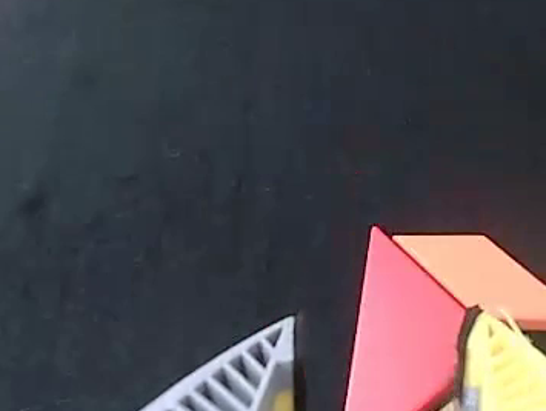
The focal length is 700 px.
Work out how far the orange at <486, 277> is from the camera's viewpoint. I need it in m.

0.238 meters from the camera.

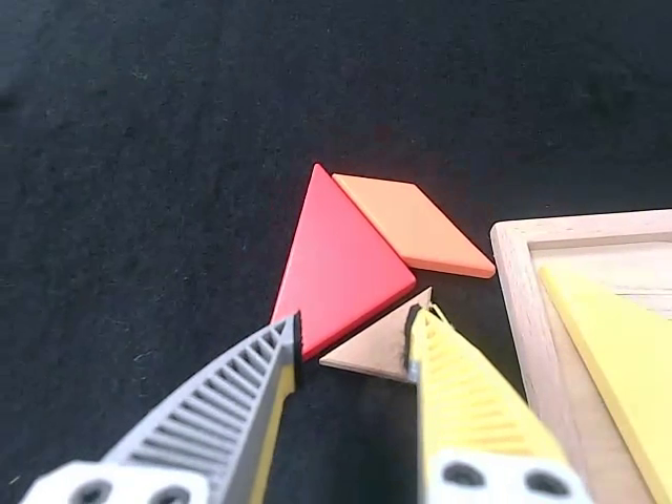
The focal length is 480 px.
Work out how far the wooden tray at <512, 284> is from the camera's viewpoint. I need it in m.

0.173 meters from the camera.

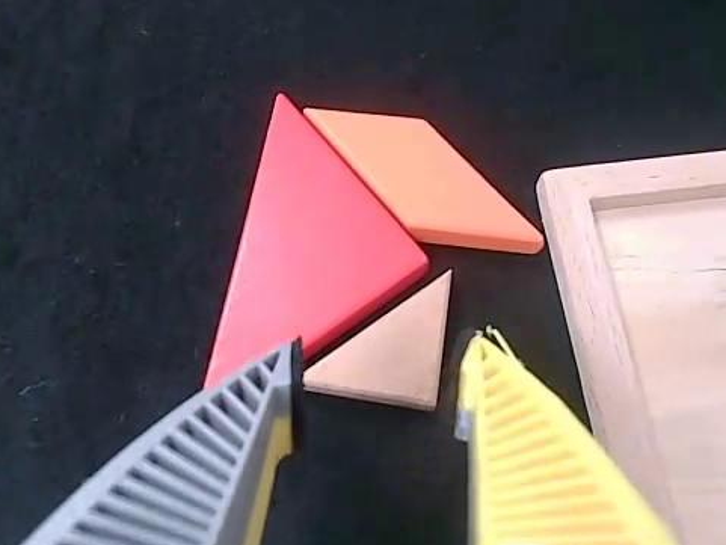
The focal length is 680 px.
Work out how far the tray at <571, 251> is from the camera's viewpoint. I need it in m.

0.174 meters from the camera.

